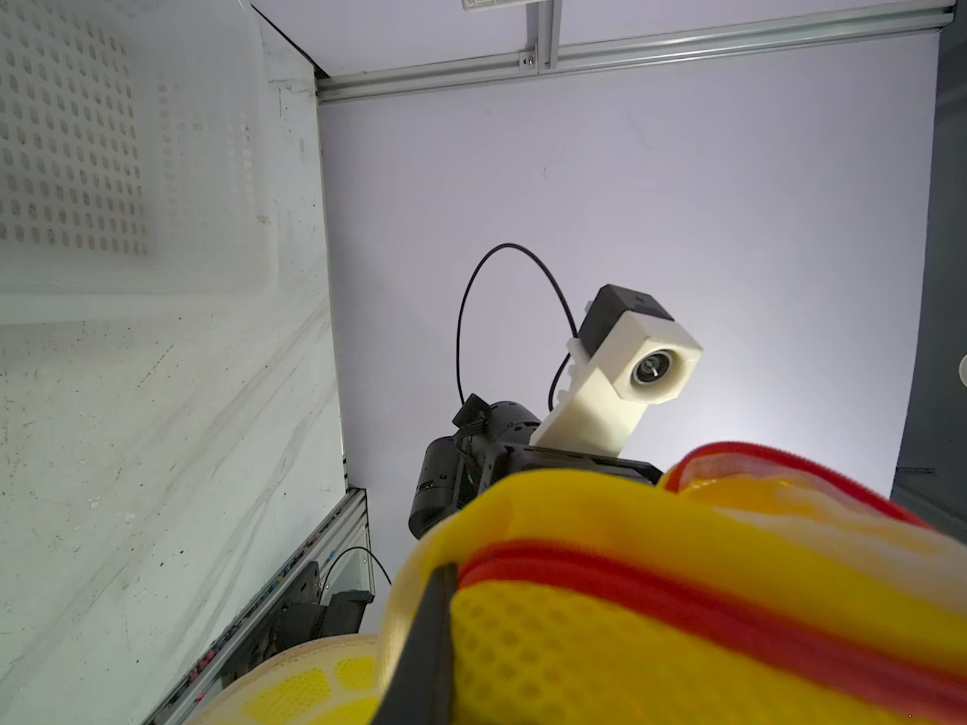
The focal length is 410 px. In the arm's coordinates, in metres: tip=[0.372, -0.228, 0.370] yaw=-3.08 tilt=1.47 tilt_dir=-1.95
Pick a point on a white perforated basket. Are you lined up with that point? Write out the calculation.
White perforated basket: at (56, 157)
Going straight down, the gripper lands at: (398, 593)
Gap right in the image ≈ -0.021 m
Gap up in the image ≈ 0.285 m
Image right, in the arm's axes = (cos(yaw), sin(yaw)) = (cos(-3.08), sin(-3.08)) = (-0.998, -0.062)
Image up, in the arm's axes = (-sin(yaw), cos(yaw)) = (0.062, -0.998)
Move = gap right · image right + gap up · image up = -0.021 · (-0.998, -0.062) + 0.285 · (0.062, -0.998) = (0.039, -0.283) m
Target = tip + move = (0.372, -0.228) + (0.039, -0.283) = (0.411, -0.511) m
Distance to move = √(0.039² + (-0.283)²) = 0.286 m
Lined up (within 0.02 m)? 0.286 ≥ 0.02, so no
